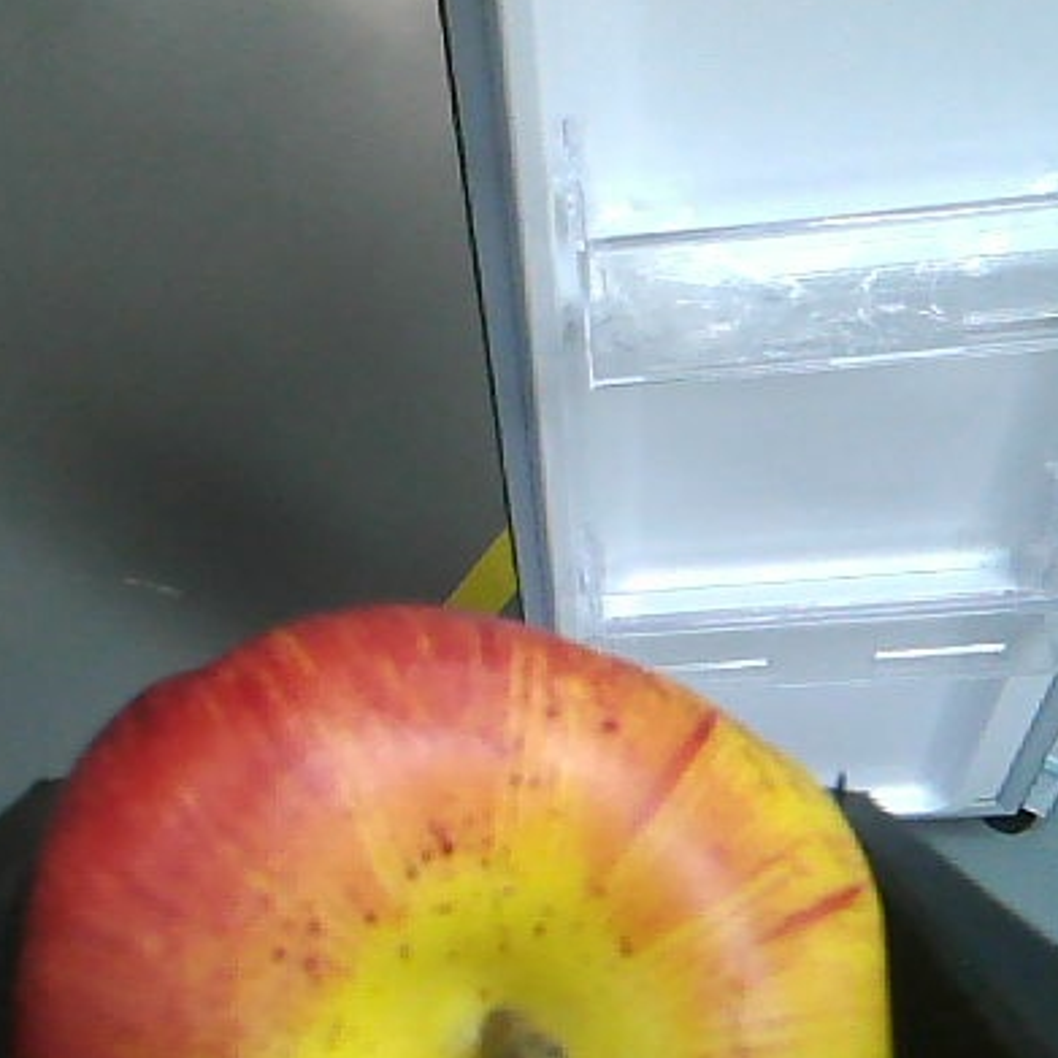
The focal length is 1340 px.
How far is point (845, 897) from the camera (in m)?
0.098
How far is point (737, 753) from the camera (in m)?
0.104
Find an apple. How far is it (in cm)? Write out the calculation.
Location: (439, 929)
Opposite edges: (28, 922), (878, 922)
Apparent size = 878 - 28 = 850 px
Actual size: about 6.0 cm
Distance = focal length * actual size / apparent size = 1340 * 6.0 / 850 = 9.5 cm
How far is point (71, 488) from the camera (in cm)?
150.6
